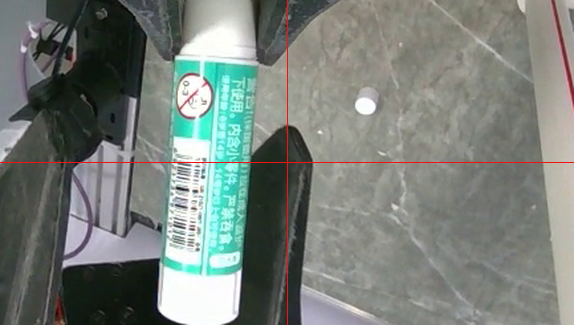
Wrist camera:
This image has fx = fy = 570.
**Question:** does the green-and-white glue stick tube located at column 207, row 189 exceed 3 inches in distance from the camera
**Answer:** yes

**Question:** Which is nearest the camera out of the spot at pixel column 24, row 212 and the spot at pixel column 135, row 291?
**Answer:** spot at pixel column 24, row 212

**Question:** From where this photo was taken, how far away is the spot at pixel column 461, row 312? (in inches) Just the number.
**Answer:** 29.5

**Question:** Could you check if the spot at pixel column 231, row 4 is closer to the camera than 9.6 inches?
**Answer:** yes

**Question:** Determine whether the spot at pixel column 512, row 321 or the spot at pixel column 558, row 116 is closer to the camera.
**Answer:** spot at pixel column 558, row 116

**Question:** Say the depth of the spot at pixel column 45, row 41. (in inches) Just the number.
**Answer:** 25.2

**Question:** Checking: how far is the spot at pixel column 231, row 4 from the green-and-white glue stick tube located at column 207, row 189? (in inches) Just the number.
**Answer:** 1.8

